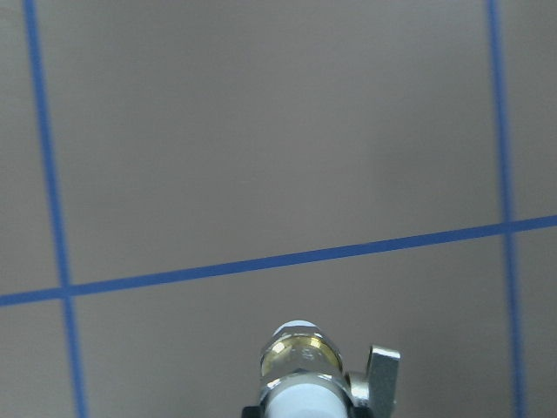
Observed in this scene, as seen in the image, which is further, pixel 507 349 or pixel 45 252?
pixel 507 349

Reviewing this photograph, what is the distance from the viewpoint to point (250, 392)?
0.377 metres

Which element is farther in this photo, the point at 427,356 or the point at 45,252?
the point at 427,356

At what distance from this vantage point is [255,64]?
1.183 ft

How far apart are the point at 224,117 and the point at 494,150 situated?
252 mm

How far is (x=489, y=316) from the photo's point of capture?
1.264 feet

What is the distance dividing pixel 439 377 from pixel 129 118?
37.6 cm

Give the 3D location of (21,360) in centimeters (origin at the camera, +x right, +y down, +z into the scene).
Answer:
(-23.3, 13.5, 36.4)

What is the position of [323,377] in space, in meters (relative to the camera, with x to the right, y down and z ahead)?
(0.019, 0.070, 0.170)

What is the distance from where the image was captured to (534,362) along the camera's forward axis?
390 millimetres

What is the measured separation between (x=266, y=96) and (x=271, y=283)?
6.70 inches

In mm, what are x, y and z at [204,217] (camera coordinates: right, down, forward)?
(-67, 6, 366)

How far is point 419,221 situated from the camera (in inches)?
14.82

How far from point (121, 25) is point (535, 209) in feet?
1.360

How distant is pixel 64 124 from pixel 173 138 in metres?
0.095

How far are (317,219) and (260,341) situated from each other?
0.409 ft

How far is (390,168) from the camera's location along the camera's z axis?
372 mm

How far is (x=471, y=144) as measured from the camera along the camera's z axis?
375 millimetres

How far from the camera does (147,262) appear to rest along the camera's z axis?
36.5 centimetres

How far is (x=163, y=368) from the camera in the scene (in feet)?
1.219
